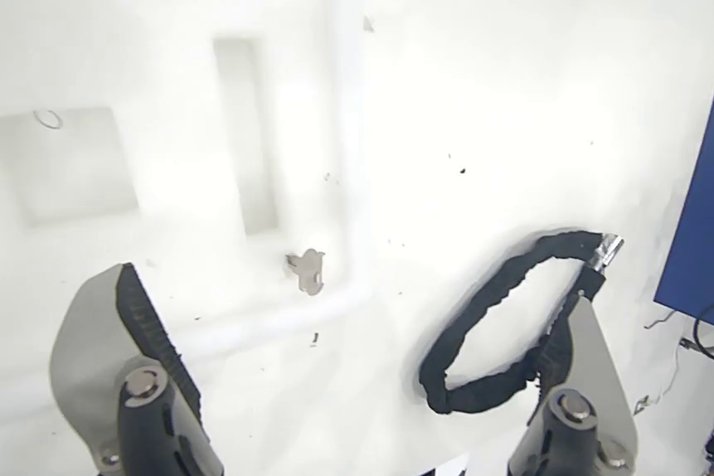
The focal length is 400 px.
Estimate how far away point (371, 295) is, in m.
0.306
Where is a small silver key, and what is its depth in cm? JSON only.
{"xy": [305, 268], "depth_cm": 26.5}
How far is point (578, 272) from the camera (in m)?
0.434
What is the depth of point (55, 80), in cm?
16.6
